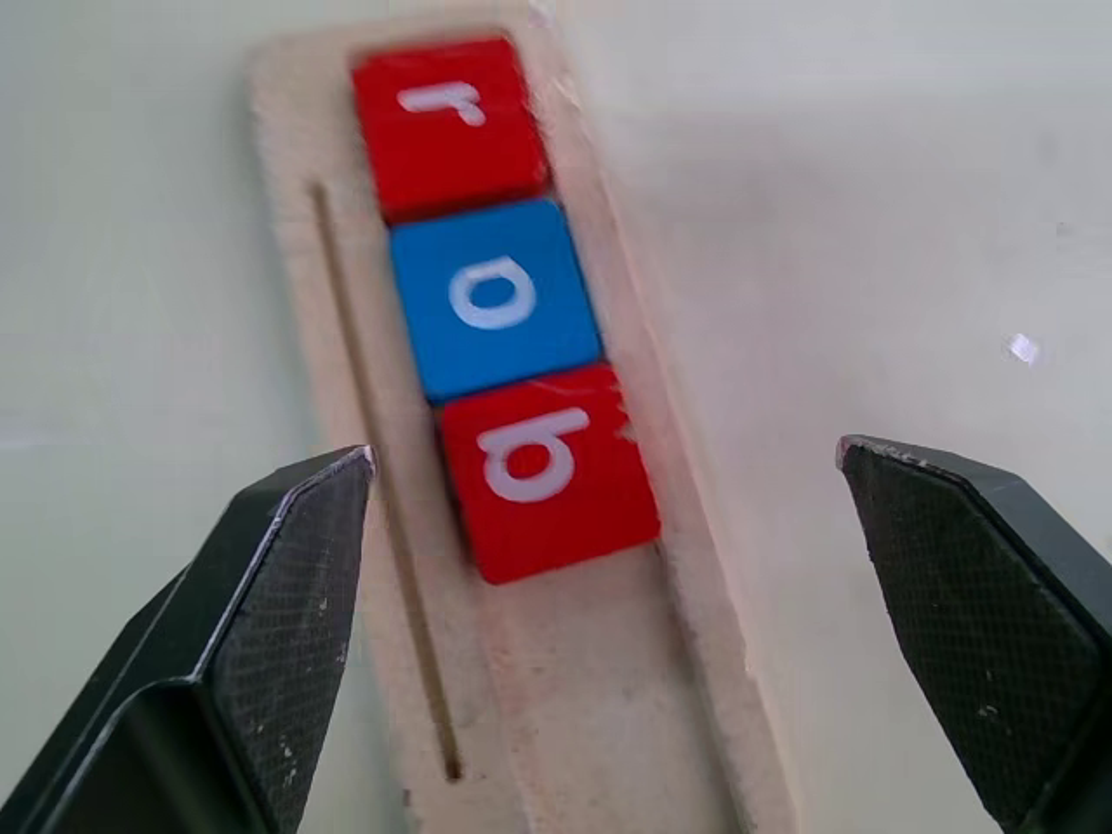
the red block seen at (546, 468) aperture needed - 0.030 m
